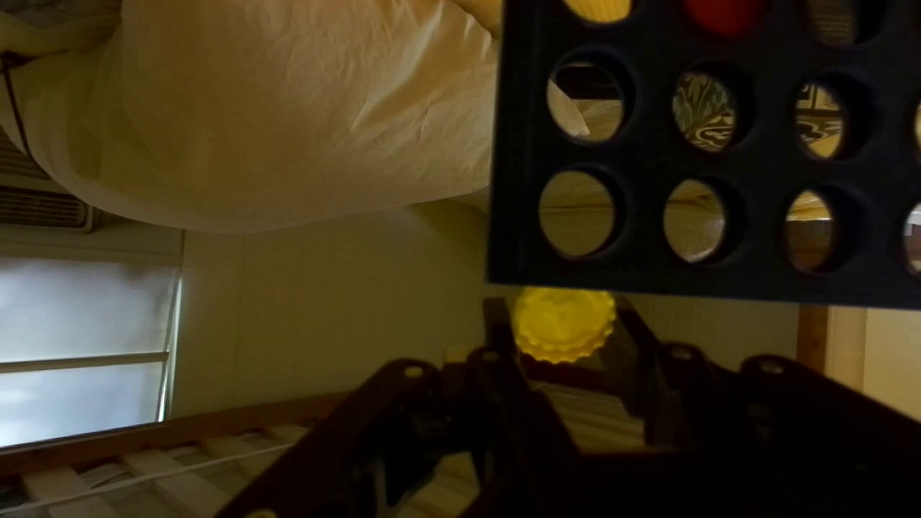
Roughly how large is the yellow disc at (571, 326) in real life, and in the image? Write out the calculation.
Physical span ≈ 2.9 cm
Edge pixels: (512, 323), (611, 329)
Span in pixels = √((611 - 512)² + (329 - 323)²) = 99 px
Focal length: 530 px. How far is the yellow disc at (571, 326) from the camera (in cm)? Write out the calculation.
Distance = focal length · physical span / span in pixels = 530 · 2.9 / 99 = 15.5 cm
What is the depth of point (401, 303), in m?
1.62
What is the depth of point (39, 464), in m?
0.92
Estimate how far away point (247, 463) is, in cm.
102.1
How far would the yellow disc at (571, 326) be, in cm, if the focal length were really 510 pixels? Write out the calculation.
Distance = focal length · physical span / span in pixels = 510 · 2.9 / 99 = 14.9 cm
